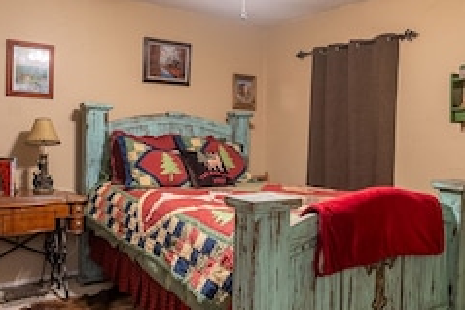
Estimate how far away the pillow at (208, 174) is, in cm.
339.5
